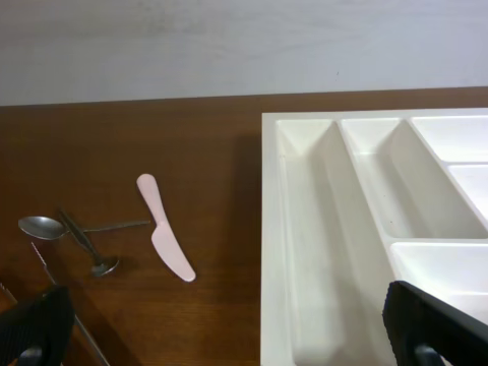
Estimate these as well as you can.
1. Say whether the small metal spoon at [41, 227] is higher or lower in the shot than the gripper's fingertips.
higher
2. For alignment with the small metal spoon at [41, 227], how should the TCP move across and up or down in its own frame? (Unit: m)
0.202 meters to the left, then 0.122 meters down
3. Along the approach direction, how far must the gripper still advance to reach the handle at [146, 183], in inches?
11.4 inches
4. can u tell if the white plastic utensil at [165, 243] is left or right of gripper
left
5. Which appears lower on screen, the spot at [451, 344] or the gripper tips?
the spot at [451, 344]
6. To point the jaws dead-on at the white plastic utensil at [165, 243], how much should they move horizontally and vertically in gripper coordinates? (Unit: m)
0.065 meters to the left, then 0.122 meters down
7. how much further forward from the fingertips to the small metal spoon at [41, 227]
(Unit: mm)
220 millimeters
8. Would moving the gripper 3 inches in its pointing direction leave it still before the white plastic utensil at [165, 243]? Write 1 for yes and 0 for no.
1
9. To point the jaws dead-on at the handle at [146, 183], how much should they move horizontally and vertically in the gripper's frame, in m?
0.103 meters to the left, then 0.104 meters down
